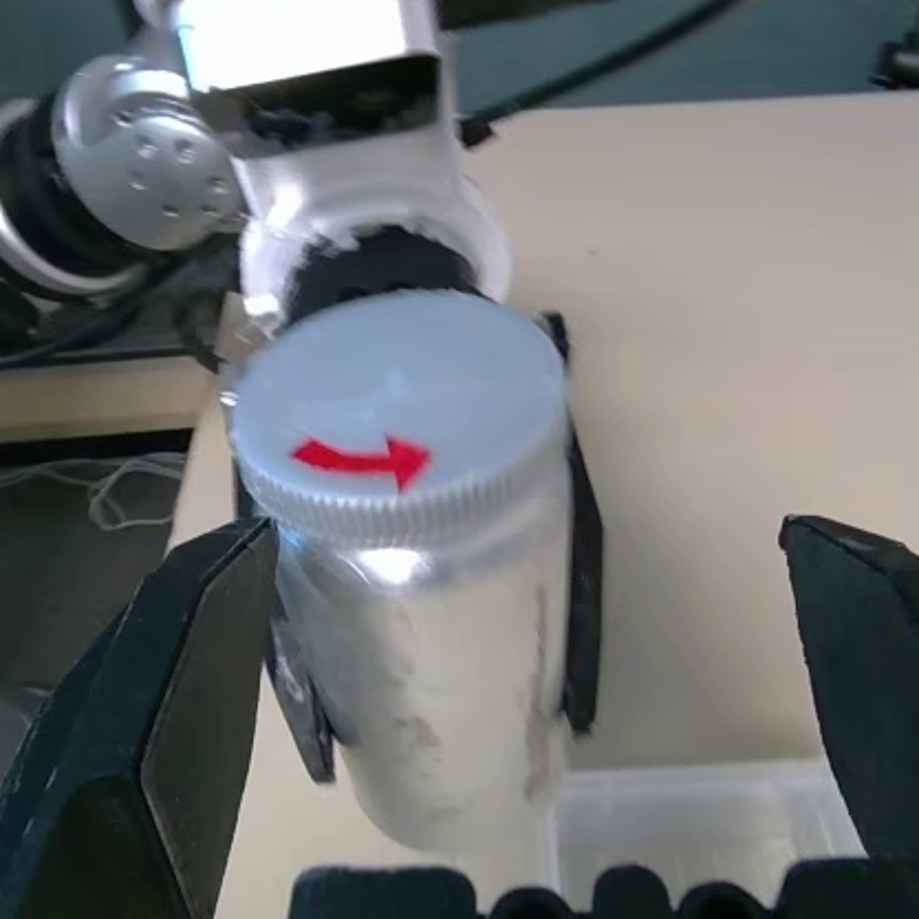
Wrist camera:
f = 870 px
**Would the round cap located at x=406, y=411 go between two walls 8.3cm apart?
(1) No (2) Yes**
(2) Yes

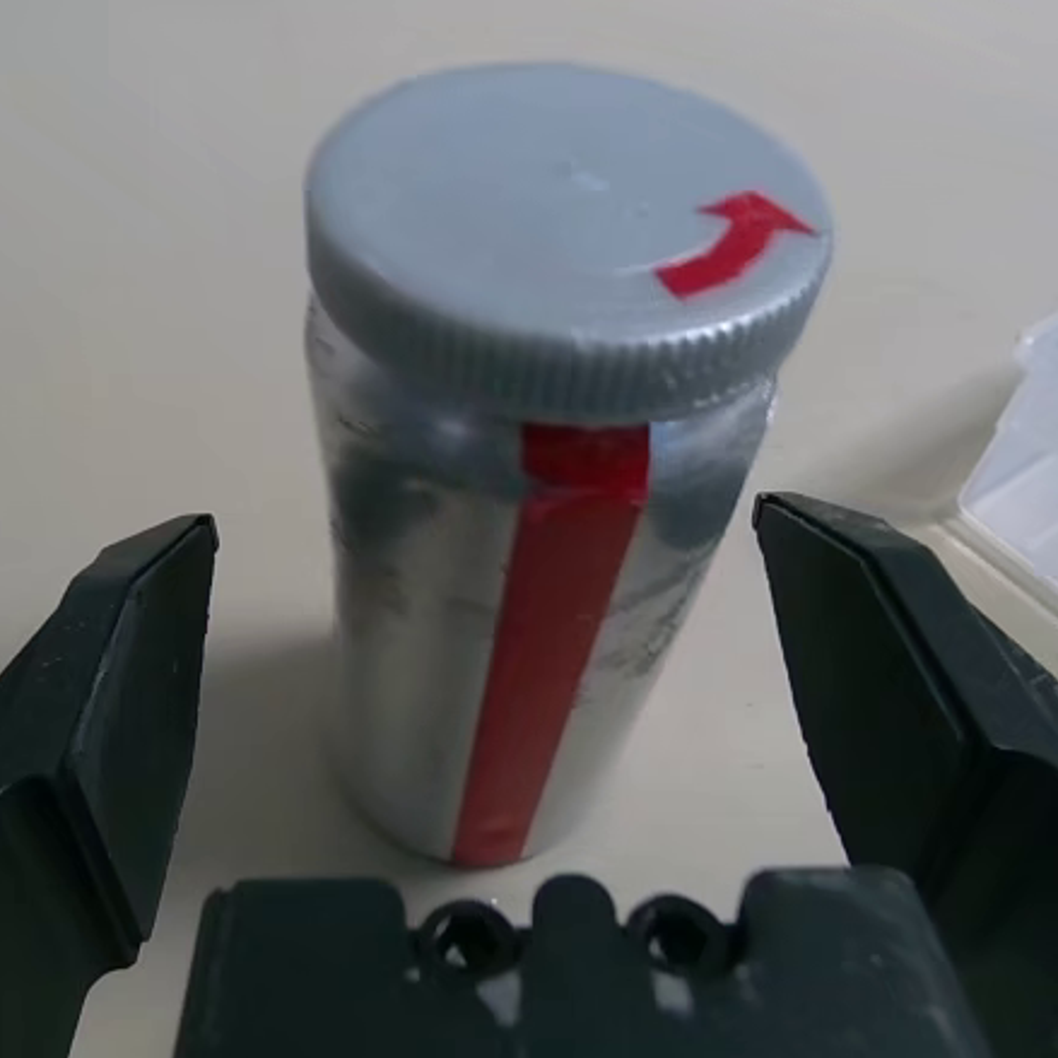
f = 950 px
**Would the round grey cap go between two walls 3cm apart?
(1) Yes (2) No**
(2) No

